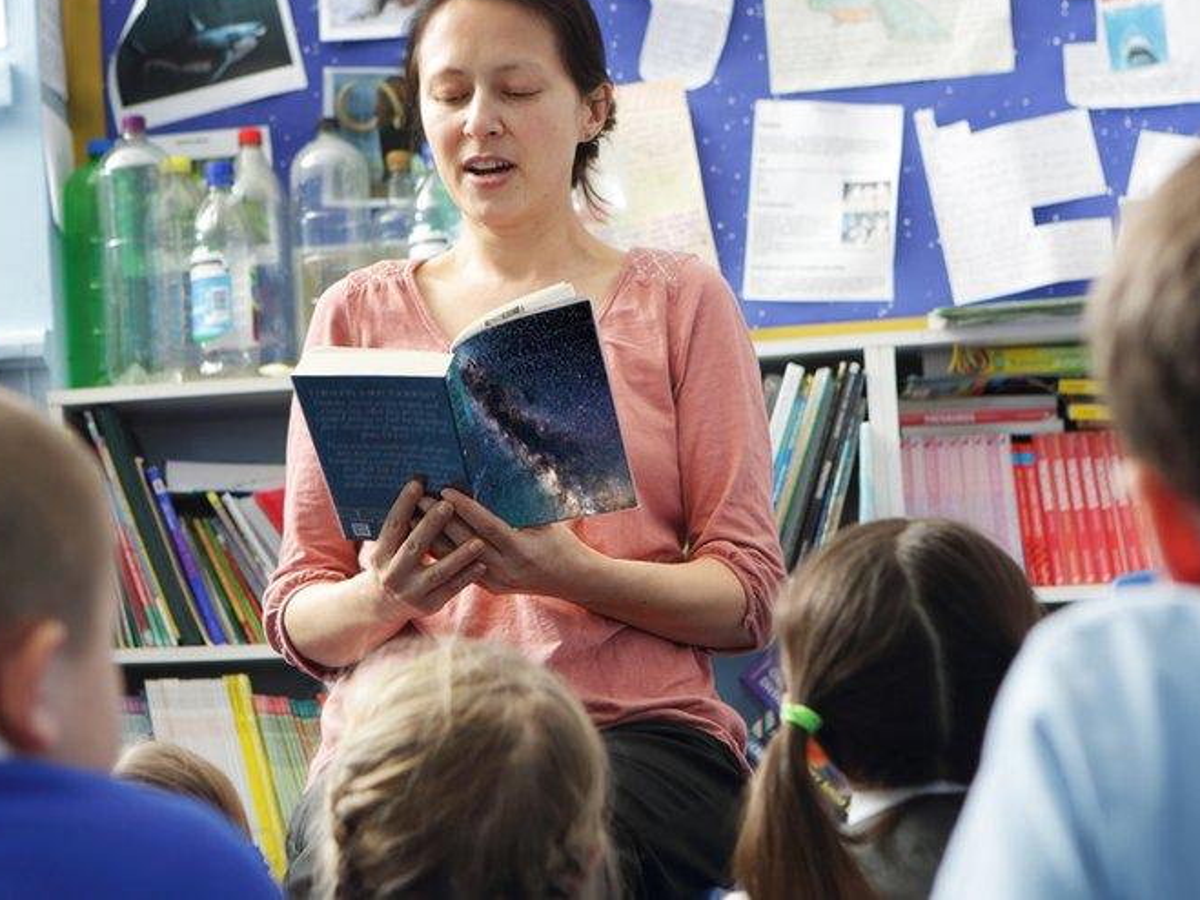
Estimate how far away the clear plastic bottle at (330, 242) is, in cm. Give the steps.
Edges: (304, 145), (304, 339)
Actual span ≈ 27.9 cm
Span in the image = 339 - 145 = 194 px
Focal length ≈ 1970 px
Depth = focal length * actual span / span in the image = 1970 * 27.9 / 194 = 283.3 cm
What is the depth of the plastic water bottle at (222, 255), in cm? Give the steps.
Edges: (213, 161), (225, 376)
Actual span ≈ 30.3 cm
Span in the image = sqrt((225 - 213)^2 + (376 - 161)^2) = 215 px
Depth = focal length * actual span / span in the image = 1970 * 30.3 / 215 = 277.6 cm
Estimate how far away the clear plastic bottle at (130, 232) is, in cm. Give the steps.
Edges: (134, 114), (120, 382)
Actual span ≈ 38.8 cm
Span in the image = sqrt((134 - 120)^2 + (382 - 114)^2) = 268 px
Depth = focal length * actual span / span in the image = 1970 * 38.8 / 268 = 285.2 cm
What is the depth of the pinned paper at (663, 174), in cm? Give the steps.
Edges: (629, 83), (660, 249)
Actual span ≈ 24.2 cm
Span in the image = sqrt((660 - 629)^2 + (249 - 83)^2) = 169 px
Depth = focal length * actual span / span in the image = 1970 * 24.2 / 169 = 282.1 cm
